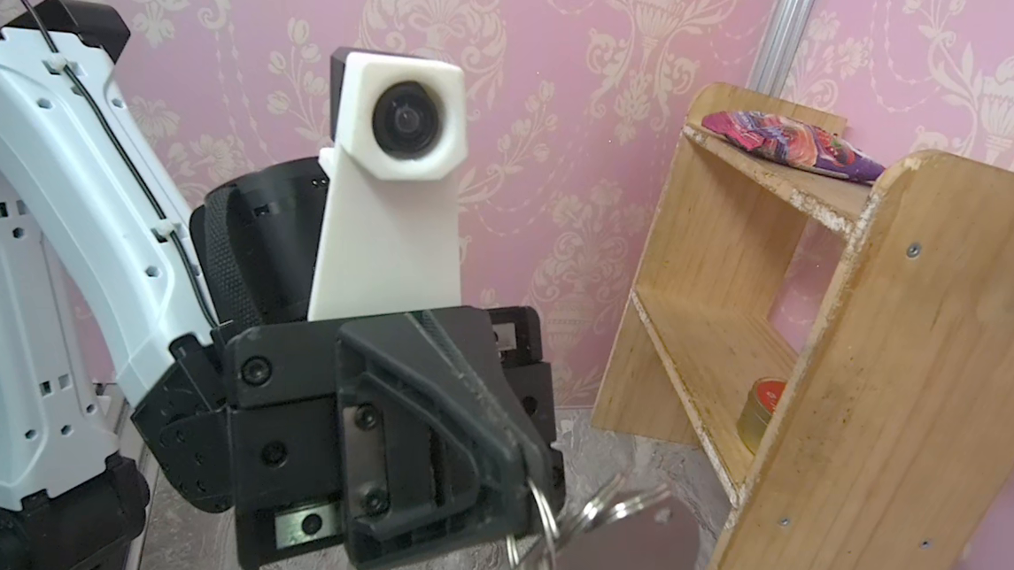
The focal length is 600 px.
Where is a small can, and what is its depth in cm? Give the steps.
Location: (746, 423)
Opposite edges: (743, 442), (772, 378)
Apparent size = √((772 − 743)² + (442 − 378)²) = 70 px
True size ≈ 6.2 cm
Depth = focal length × true size / apparent size = 600 × 6.2 / 70 = 53.1 cm
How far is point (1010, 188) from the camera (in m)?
0.38
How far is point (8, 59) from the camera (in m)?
0.28
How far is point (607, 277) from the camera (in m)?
0.92
